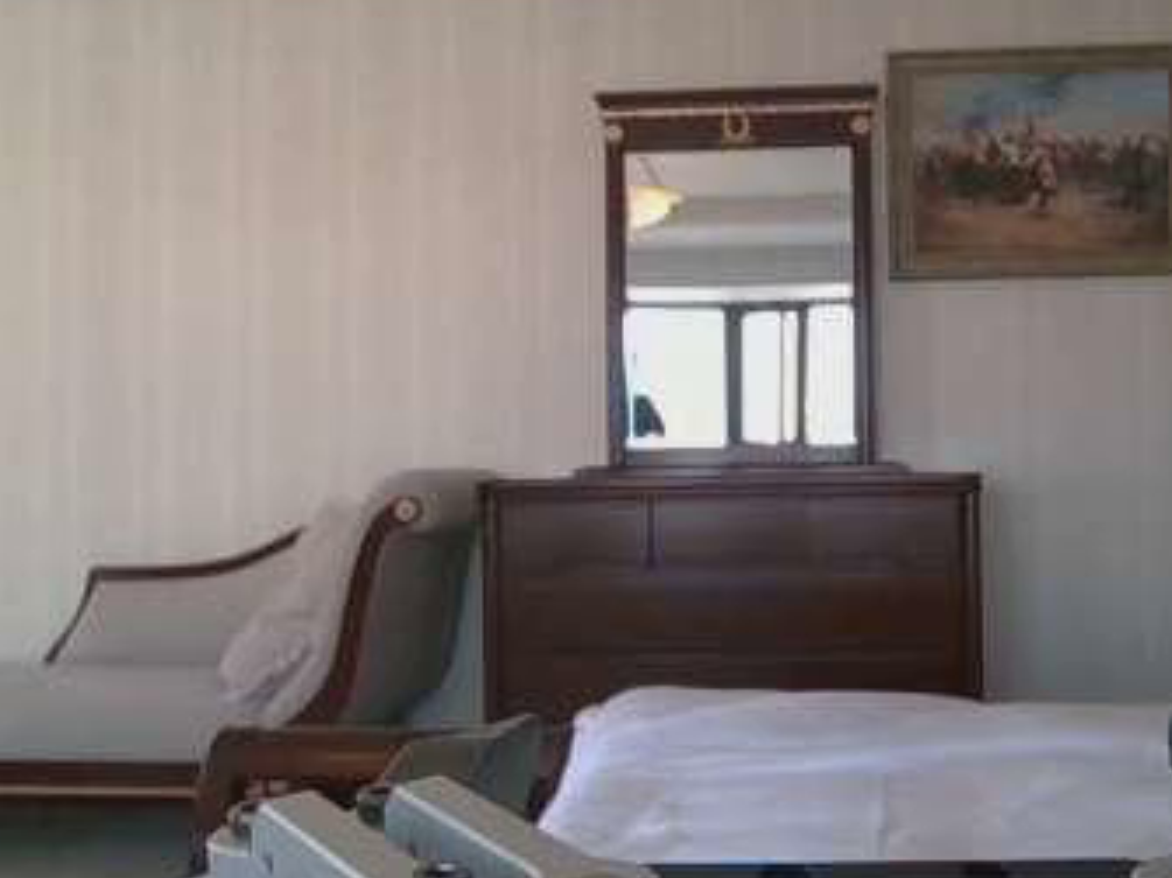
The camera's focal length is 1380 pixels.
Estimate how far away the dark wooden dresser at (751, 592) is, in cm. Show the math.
Real size ≈ 112.4 cm
Endpoints: (485, 598), (979, 588)
Size in pixels = √((979 − 485)² + (598 − 588)²) = 494 px
Distance = focal length × real size / size in pixels = 1380 × 112.4 / 494 = 314.0 cm
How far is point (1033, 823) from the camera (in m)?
1.078
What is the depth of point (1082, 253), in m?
3.587
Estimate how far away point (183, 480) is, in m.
3.671
